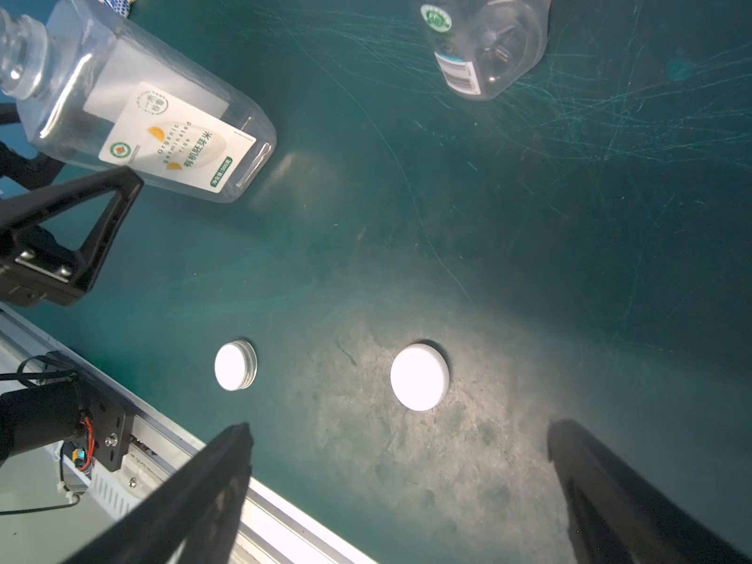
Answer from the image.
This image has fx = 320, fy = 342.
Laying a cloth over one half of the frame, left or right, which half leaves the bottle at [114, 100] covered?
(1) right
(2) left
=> (2)
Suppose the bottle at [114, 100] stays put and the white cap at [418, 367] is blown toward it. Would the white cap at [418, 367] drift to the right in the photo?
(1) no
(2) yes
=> (1)
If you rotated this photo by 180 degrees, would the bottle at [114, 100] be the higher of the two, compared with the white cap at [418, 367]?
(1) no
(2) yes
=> (1)
